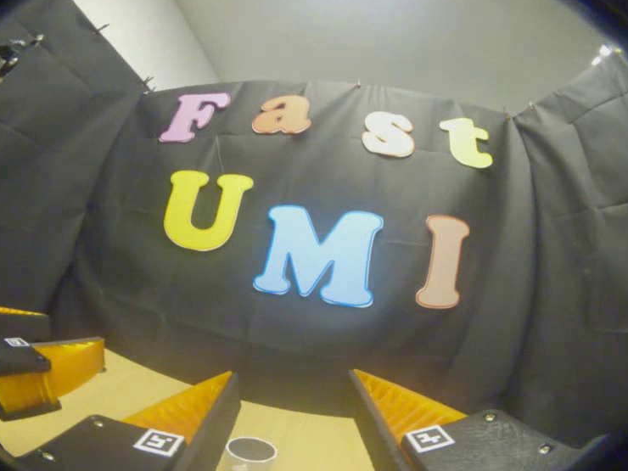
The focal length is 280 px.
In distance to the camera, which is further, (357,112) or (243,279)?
(357,112)

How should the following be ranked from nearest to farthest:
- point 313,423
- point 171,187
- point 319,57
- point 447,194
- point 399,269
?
point 313,423
point 399,269
point 447,194
point 171,187
point 319,57

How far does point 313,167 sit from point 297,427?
35.26 inches

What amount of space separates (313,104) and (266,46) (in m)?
1.214

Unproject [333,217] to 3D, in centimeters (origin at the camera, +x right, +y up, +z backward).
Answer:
(6.0, 6.3, -84.6)

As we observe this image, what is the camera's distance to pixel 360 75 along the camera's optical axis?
178.1cm

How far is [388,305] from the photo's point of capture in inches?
28.93

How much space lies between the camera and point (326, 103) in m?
1.047

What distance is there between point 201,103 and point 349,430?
1.534m

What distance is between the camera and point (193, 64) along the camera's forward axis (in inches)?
59.41

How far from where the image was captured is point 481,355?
65.6 centimetres

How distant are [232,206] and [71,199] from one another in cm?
72.5

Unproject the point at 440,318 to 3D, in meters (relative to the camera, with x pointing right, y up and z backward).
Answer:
(0.378, -0.272, -0.710)

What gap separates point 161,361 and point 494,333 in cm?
110.4

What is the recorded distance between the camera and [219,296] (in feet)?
2.609

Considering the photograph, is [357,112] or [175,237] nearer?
[175,237]

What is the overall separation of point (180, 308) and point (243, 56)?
84.00 inches

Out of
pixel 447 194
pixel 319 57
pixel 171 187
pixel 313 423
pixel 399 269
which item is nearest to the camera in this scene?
pixel 313 423

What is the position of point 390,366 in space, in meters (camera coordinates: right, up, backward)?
(0.232, -0.428, -0.689)

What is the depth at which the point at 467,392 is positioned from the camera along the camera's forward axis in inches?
24.49

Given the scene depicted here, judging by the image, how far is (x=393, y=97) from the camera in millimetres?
1059

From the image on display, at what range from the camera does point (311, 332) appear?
2.423ft

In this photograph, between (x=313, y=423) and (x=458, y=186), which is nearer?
(x=313, y=423)
